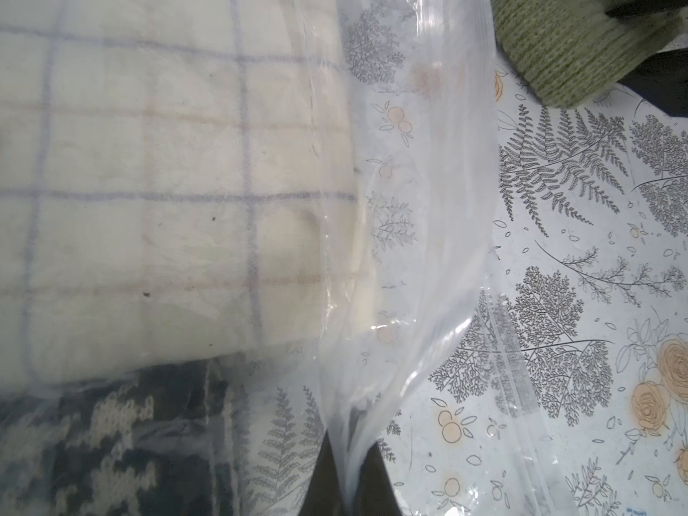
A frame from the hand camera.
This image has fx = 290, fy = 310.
Q1. Identify whichever of the spot at (418, 466) and the cream checked cloth seen at (127, 179) lies farther from the camera.
A1. the spot at (418, 466)

Q2. How far are the cream checked cloth seen at (127, 179) and the spot at (562, 386) from each other? No need to be exact.
A2. 10 inches

Q3. Which of these is closer to the viewer: the spot at (347, 445) or the spot at (658, 101)?
A3. the spot at (347, 445)

Q4. If you measured straight from the spot at (148, 340) to the spot at (418, 466) with a ruler, what would you get? No need to be exact.
A4. 5 inches

Q5. Which of these is closer to the viewer: the spot at (29, 330) or the spot at (330, 460)?
A5. the spot at (330, 460)

Q6. What's the front-to-back distance from the spot at (148, 340) to the spot at (562, 386), relative to the camera? No need to be exact.
A6. 3 inches

Q7. How far do you reckon the spot at (347, 445) is from the spot at (29, 330)? No need to be exact.
A7. 4 inches

